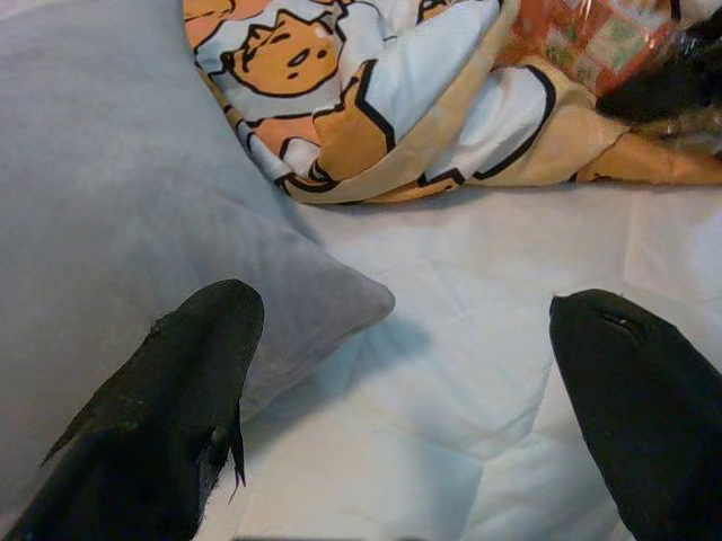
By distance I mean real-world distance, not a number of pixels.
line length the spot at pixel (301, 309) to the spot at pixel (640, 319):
6.2 inches
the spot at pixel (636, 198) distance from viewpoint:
12.3 inches
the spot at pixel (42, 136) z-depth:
9.0 inches
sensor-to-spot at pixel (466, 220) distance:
12.7 inches
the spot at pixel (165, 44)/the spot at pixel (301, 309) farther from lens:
the spot at pixel (165, 44)
